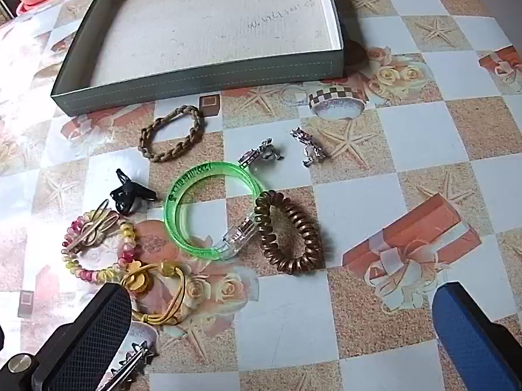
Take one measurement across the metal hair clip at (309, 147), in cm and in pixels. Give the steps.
Real size: about 2.8 cm
Endpoints: (303, 130), (316, 163)
Size in pixels = sqrt((316 - 303)^2 + (163 - 130)^2) = 35 px
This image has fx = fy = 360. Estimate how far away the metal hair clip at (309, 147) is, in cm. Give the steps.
Distance from the camera = focal length * real size / size in pixels = 360 * 2.8 / 35 = 28.8 cm
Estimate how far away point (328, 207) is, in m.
0.259
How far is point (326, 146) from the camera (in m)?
0.282
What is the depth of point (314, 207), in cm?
26.0
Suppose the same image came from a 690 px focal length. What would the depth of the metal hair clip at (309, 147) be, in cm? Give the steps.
Distance from the camera = focal length * real size / size in pixels = 690 * 2.8 / 35 = 55.2 cm
